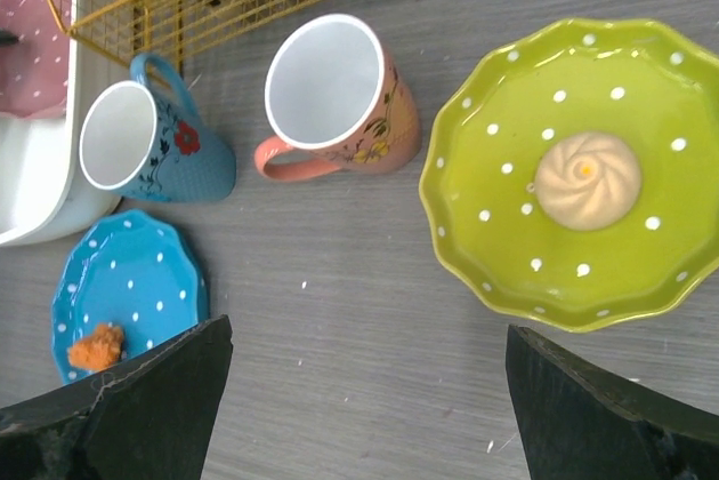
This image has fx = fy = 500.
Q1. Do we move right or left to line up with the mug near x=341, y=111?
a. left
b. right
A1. a

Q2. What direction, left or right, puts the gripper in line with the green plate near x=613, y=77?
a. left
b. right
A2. b

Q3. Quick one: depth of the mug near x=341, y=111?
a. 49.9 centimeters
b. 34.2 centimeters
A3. b

